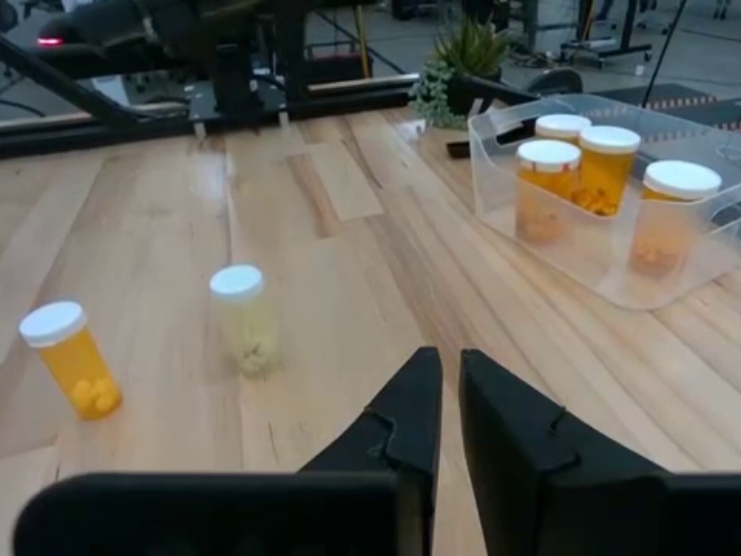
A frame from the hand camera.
If a scanner moves across this frame left to right, which of the small pale bottle at (x=241, y=295) or the white cap at (x=56, y=322) gets scanned earlier? Answer in JSON. -> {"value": "the white cap"}
If this photo were mirrored horizontally, would the small pale bottle at (x=241, y=295) appear to the right or left of the white cap at (x=56, y=322)? Answer in JSON. -> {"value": "left"}
